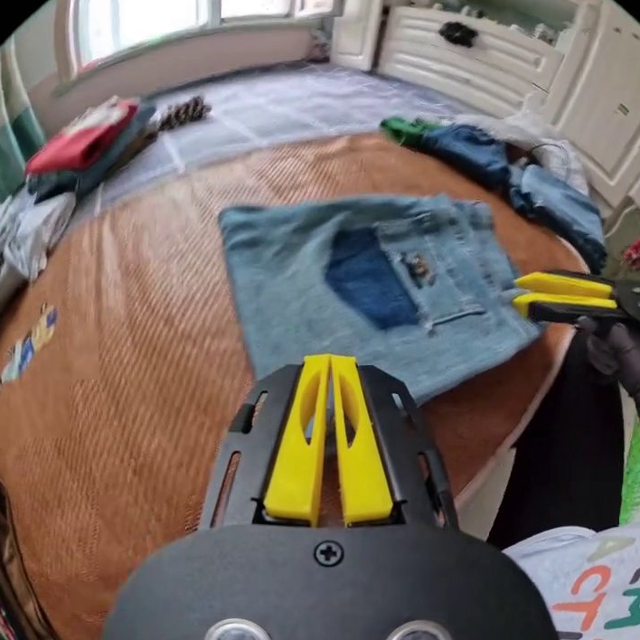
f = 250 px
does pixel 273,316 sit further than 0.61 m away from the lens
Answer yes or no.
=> no
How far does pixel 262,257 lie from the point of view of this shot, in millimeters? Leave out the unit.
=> 451
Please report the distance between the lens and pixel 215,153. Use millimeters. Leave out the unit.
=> 781
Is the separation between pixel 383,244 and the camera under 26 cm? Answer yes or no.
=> no
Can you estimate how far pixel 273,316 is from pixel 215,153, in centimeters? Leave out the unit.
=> 78.3
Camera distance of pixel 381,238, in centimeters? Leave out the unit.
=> 47.4
